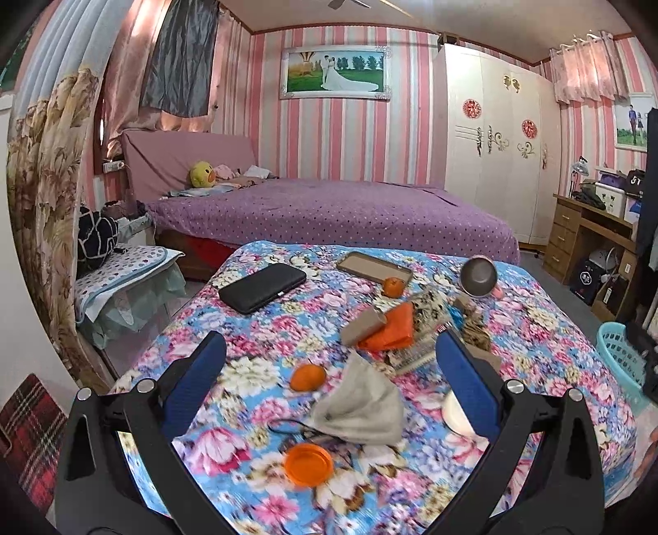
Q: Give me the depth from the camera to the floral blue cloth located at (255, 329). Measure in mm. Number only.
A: 329
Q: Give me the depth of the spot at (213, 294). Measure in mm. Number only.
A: 401
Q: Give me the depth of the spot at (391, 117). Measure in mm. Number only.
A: 2571
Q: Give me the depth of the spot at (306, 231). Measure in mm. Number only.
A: 1131
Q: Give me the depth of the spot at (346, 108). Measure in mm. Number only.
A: 2597
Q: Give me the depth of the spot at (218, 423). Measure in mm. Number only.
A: 192
